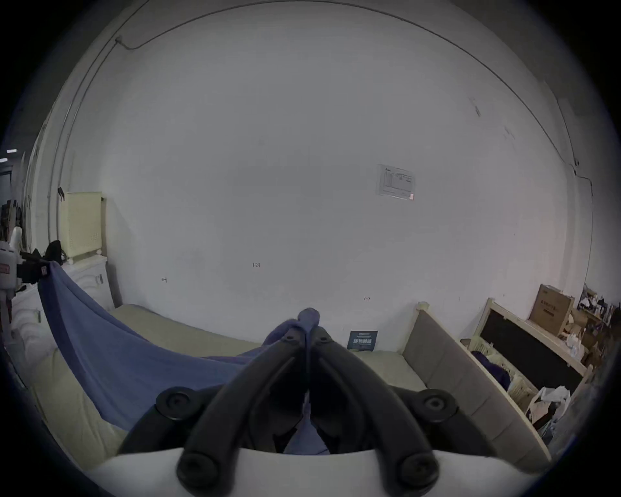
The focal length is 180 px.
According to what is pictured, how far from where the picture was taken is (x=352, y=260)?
2.964 feet

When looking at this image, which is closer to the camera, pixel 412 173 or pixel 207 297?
pixel 412 173

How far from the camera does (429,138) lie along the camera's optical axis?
77.2 cm

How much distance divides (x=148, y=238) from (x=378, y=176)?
4.552 feet

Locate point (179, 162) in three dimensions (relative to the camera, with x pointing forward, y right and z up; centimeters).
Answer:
(79.1, -74.1, 48.7)

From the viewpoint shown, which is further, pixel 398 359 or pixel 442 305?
pixel 442 305

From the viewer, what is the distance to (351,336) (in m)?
0.984

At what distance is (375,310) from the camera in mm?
958

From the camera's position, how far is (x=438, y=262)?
2.996 ft

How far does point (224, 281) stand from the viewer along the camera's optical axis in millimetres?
913

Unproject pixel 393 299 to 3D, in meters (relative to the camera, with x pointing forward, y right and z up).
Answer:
(0.948, 0.467, -0.283)

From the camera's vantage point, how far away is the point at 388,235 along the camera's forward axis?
0.883 meters

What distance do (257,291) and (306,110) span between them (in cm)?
96.5

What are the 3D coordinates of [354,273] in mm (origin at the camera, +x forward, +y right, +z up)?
(916, 221, -125)

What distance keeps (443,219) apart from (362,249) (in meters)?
0.532

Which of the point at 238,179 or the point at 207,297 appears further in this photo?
the point at 207,297

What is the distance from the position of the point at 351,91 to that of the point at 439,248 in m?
1.010

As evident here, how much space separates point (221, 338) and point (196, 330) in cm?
17.9

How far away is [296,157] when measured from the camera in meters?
0.806

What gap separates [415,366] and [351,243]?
0.757 metres

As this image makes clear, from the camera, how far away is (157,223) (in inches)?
33.48
